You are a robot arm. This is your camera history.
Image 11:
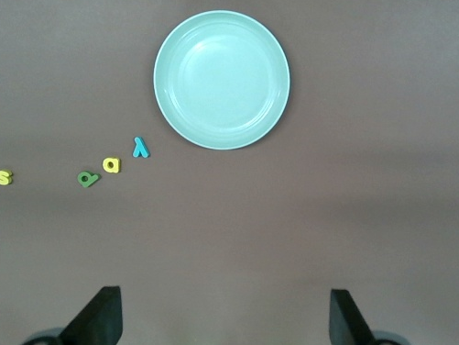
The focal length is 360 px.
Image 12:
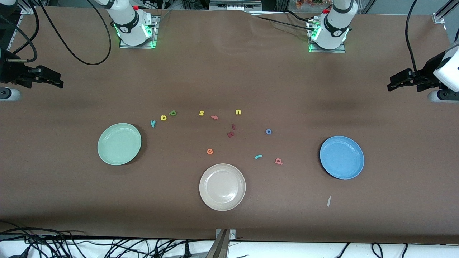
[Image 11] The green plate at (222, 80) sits 53.4 cm from the camera.
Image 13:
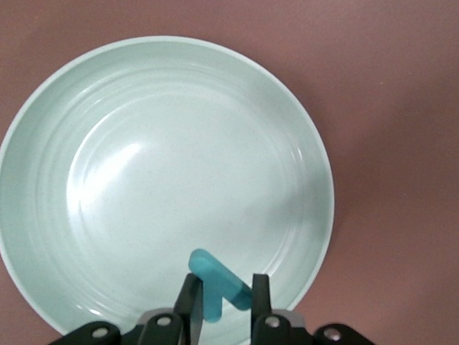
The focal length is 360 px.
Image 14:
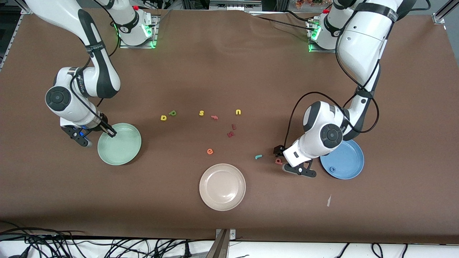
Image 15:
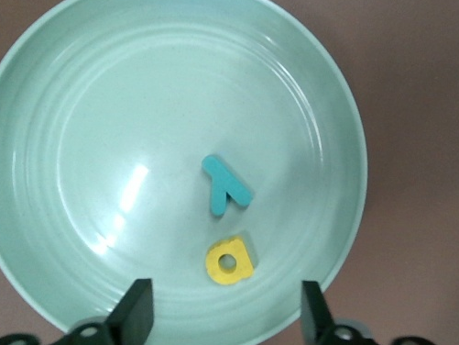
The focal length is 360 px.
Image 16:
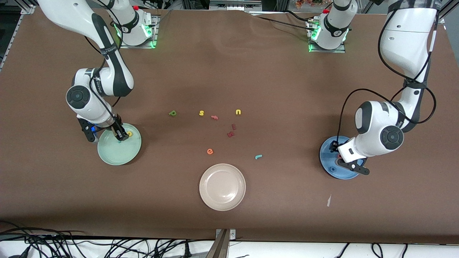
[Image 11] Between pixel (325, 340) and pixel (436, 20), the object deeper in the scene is pixel (325, 340).
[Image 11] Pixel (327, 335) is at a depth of 66.0 cm.
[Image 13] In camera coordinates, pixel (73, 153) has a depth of 22.2 cm.
